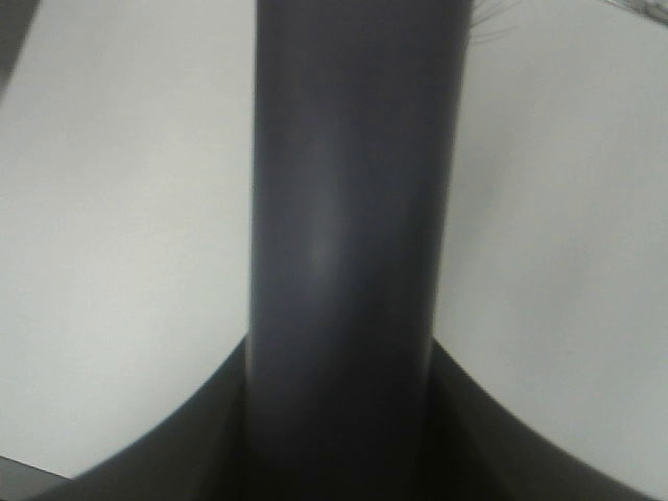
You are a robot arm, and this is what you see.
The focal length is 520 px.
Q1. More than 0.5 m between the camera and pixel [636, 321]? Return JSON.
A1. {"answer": false}

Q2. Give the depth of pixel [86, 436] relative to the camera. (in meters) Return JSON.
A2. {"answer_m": 0.319}

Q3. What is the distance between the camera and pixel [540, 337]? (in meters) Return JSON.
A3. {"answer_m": 0.326}

